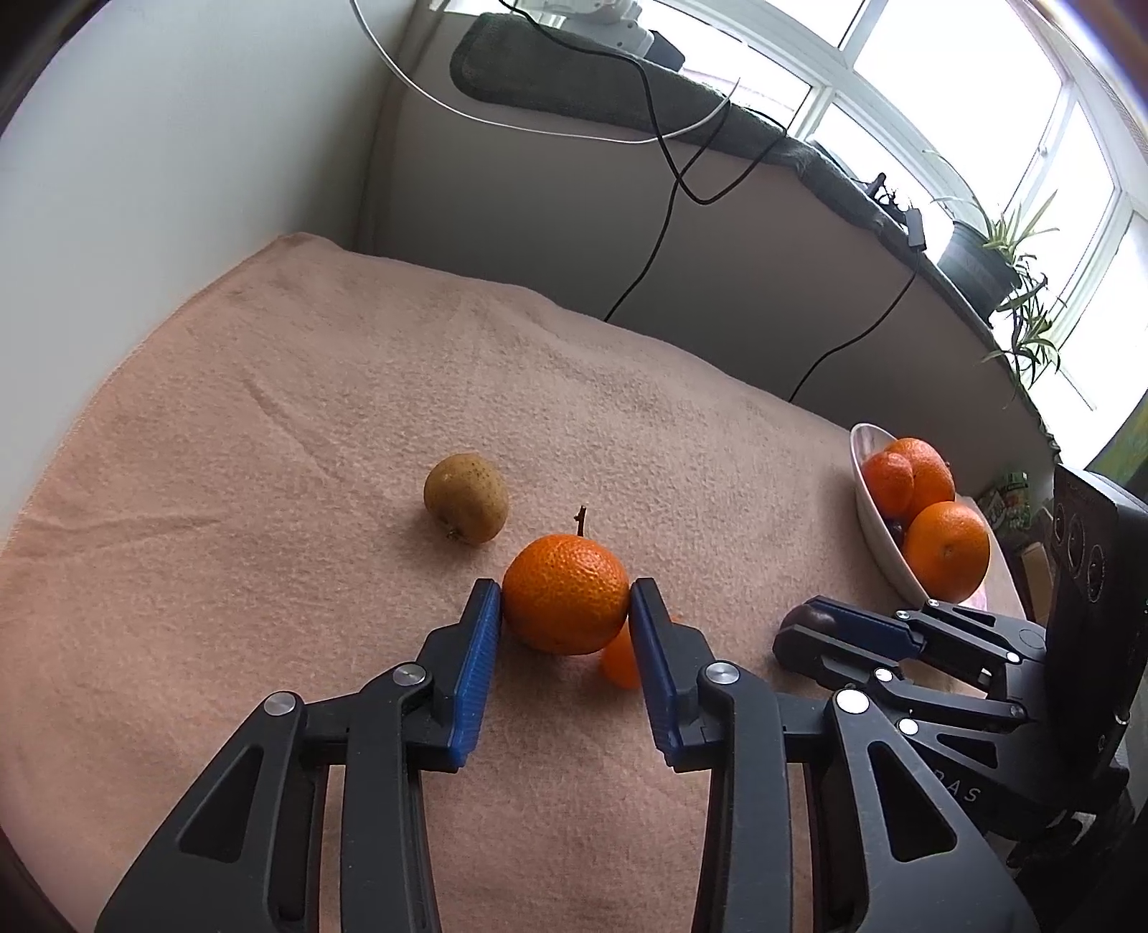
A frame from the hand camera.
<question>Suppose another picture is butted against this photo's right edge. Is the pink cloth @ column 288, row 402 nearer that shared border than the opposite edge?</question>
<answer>no</answer>
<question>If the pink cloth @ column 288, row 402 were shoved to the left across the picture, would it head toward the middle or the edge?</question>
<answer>the edge</answer>
